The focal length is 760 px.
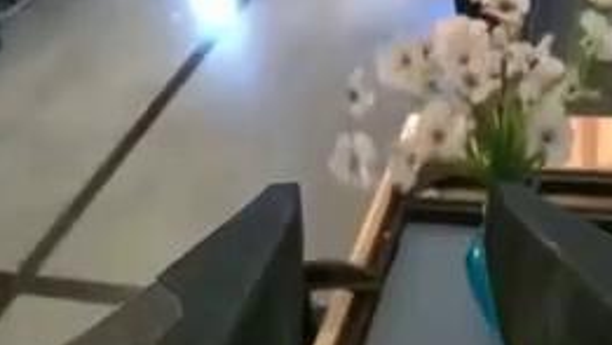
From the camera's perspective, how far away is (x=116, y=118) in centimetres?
280.7

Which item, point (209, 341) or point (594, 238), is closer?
point (209, 341)

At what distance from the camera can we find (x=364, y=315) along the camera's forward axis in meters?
0.704

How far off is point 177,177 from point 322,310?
5.770ft

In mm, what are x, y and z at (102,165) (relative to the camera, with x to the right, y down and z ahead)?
(-681, -28, 2573)

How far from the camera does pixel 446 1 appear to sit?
304.7cm

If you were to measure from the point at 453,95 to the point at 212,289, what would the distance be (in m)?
0.414

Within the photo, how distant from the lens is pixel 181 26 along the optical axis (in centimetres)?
332.6

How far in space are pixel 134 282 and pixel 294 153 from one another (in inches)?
25.14

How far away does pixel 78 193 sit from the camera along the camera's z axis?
2.459 m

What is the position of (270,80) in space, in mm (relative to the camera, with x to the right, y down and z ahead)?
(-129, -343, 2810)

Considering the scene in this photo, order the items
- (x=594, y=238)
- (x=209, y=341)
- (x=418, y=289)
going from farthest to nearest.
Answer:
(x=418, y=289) > (x=594, y=238) > (x=209, y=341)

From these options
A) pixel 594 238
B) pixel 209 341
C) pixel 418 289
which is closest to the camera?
pixel 209 341

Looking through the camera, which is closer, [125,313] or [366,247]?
[125,313]

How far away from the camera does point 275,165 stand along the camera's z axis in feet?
7.801

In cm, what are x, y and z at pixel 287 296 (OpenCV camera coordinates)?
(-0.2, 1.4, 9.0)

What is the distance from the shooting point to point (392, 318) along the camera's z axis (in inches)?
27.72

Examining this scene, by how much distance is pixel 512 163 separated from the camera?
0.508 meters

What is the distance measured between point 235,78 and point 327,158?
65.7 cm

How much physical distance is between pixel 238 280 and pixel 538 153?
1.488 ft

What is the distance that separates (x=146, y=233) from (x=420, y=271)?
160.2 centimetres

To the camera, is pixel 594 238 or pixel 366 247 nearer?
pixel 594 238

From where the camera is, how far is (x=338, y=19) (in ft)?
10.145
